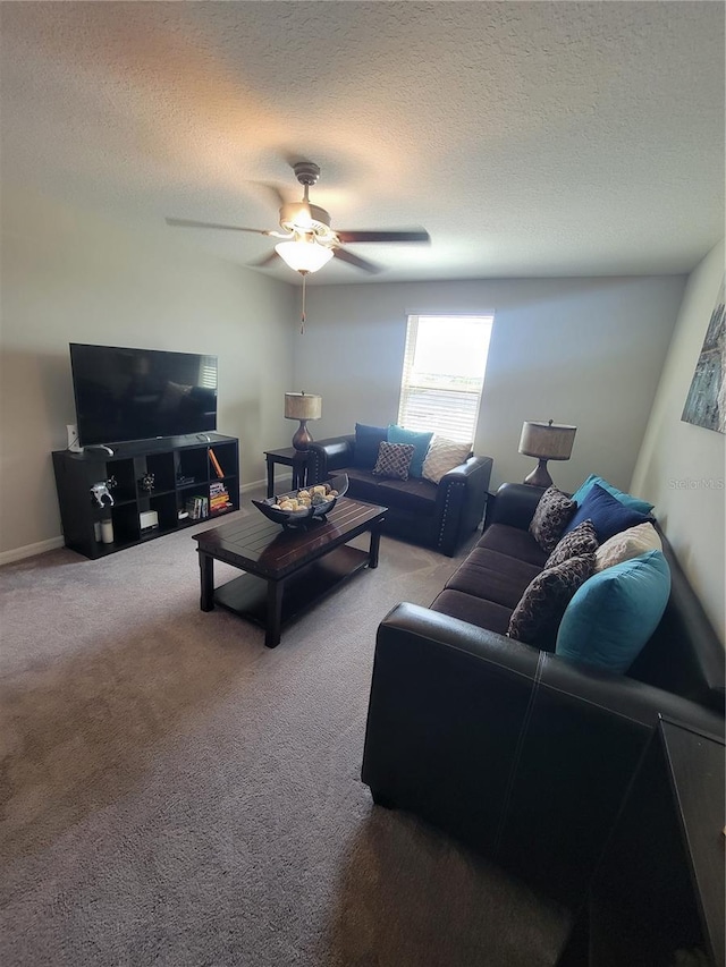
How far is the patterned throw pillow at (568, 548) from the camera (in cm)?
172.4
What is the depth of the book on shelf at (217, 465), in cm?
368.8
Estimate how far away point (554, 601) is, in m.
1.25
